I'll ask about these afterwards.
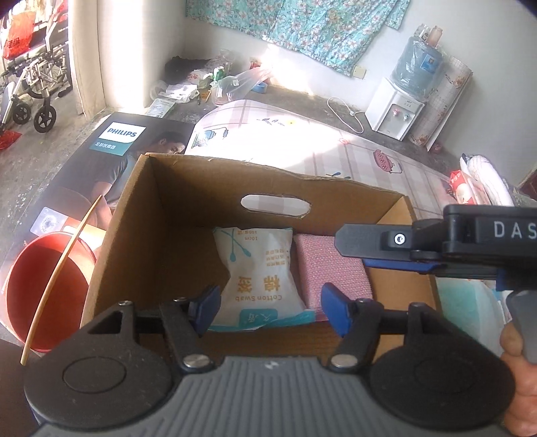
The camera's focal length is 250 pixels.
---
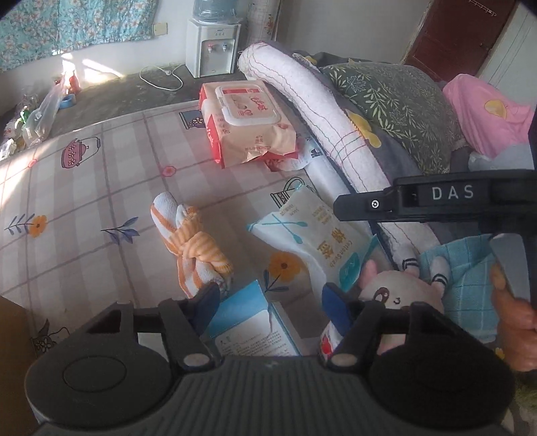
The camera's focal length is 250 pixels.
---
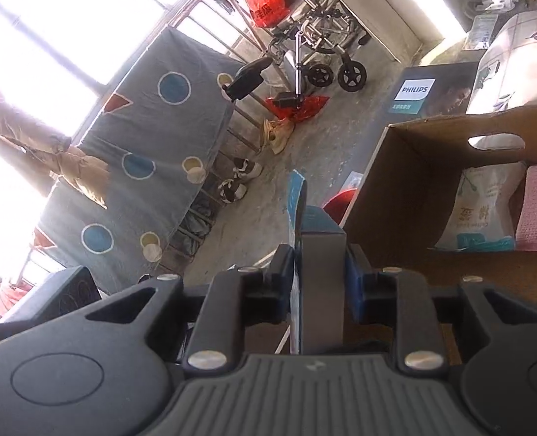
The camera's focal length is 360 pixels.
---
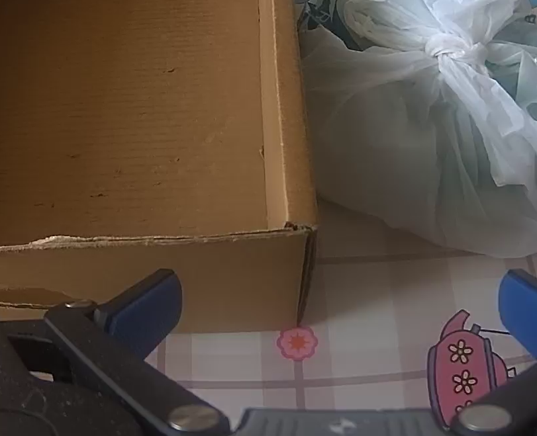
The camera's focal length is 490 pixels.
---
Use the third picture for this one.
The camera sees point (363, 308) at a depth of 3.6 inches.
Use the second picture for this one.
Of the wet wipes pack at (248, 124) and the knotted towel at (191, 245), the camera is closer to the knotted towel.
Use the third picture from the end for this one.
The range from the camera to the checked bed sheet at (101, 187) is 11.1 inches.
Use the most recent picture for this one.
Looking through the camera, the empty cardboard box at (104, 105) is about 13.7 inches away.
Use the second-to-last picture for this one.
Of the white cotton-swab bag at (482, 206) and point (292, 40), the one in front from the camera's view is the white cotton-swab bag at (482, 206).
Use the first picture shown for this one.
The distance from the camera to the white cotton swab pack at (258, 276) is 10.4 inches.
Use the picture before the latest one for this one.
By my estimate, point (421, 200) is 20.5 inches from the camera.
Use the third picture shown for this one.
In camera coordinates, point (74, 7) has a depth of 82.7 inches.
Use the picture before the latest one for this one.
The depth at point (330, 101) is 85.6 inches.
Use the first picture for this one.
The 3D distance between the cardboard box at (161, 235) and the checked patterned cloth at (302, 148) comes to 12.3 inches.
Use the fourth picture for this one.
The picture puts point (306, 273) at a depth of 8.0 inches.
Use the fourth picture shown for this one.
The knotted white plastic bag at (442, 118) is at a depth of 10.2 inches.
